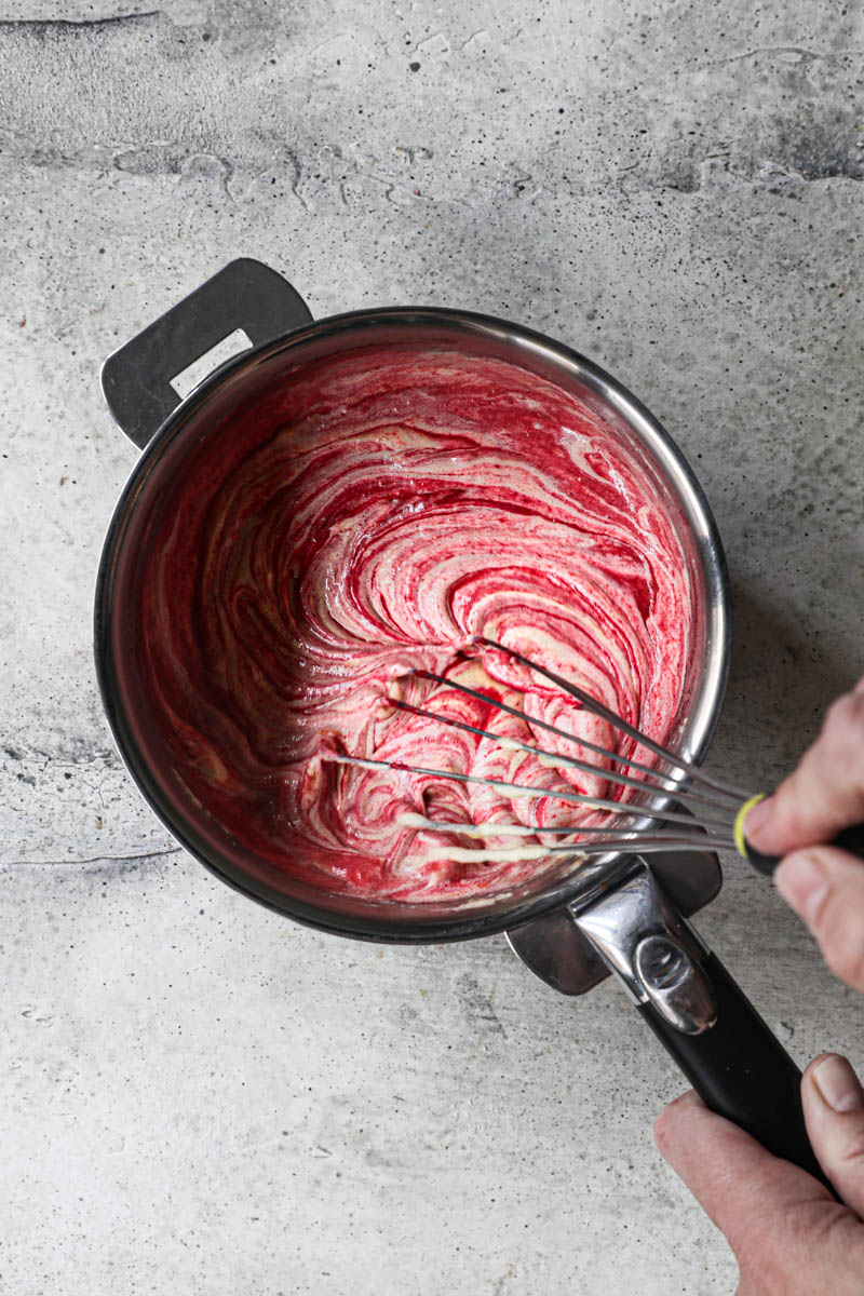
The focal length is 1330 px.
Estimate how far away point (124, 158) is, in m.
0.527
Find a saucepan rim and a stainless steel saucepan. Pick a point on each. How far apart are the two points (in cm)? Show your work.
Saucepan rim: pixel (669, 472), depth ≈ 40.7 cm
Stainless steel saucepan: pixel (541, 907), depth ≈ 40.4 cm
Gap in the image plane ≈ 13.8 cm
Depth gap = 40.7 − 40.4 = 0.3 cm
Total distance = √(gap in the image plane² + depth gap²) = √(13.8² + 0.3²) = 13.8 cm
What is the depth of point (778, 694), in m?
0.515
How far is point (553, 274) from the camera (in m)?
0.517
